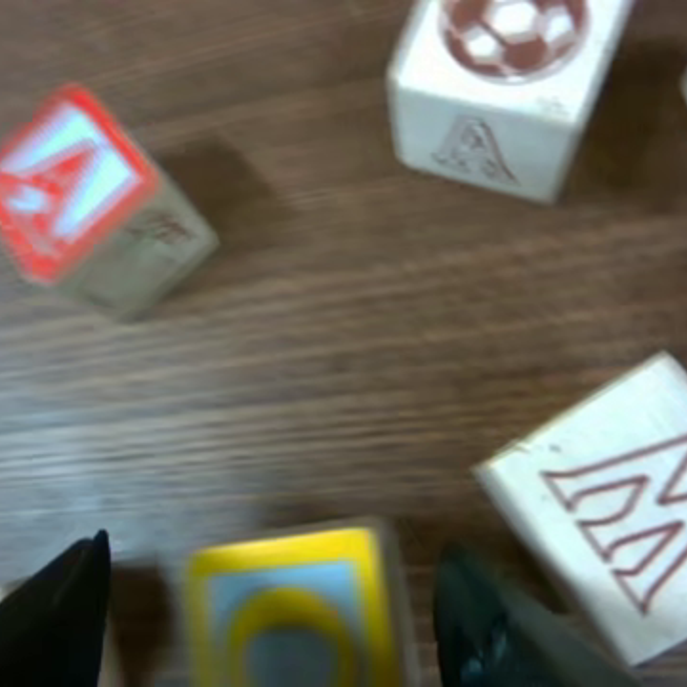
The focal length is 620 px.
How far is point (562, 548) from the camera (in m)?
0.084
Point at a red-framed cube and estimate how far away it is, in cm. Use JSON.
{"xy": [105, 235], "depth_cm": 11.1}
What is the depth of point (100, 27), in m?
0.161
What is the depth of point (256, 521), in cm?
12.4
